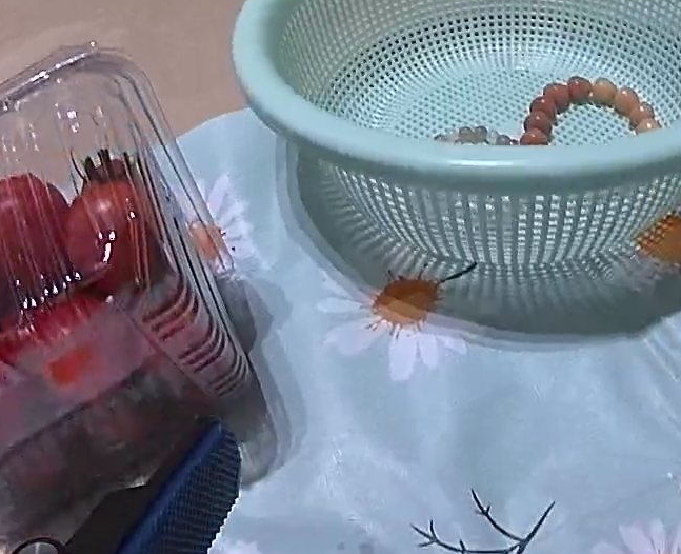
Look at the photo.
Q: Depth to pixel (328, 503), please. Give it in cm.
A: 18.7 centimetres
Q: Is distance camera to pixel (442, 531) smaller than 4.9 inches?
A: No
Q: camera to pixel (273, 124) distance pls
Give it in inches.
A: 7.5 inches
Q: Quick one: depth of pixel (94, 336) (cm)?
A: 15.1 centimetres
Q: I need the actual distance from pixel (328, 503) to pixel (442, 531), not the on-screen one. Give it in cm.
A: 3.5 centimetres
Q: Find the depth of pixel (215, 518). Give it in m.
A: 0.108 metres
